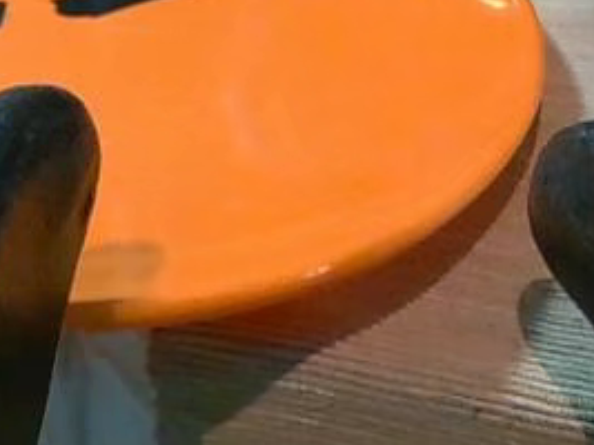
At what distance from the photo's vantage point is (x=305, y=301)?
0.13 m

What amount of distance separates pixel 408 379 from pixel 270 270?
23 millimetres

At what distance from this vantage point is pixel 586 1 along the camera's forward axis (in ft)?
0.79

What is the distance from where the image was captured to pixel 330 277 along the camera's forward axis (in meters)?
0.12

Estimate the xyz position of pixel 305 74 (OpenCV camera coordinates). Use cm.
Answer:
(0.2, -3.1, 18.3)

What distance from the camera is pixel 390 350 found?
0.411 ft

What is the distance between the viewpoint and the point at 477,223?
0.15m

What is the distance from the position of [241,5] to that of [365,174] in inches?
3.19

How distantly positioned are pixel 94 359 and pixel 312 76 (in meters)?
0.08

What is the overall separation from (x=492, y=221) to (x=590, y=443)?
0.04 m

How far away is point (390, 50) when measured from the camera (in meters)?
0.19

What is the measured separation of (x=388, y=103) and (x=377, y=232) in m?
0.05

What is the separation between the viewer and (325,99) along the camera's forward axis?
17.3 cm

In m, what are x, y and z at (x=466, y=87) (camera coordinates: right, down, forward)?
(0.033, -0.026, 0.174)

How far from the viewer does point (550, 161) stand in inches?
4.31

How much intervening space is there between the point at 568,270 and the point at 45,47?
0.13 meters

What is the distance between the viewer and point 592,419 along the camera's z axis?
4.58 inches

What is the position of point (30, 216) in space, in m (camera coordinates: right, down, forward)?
(-0.024, -0.001, 0.081)
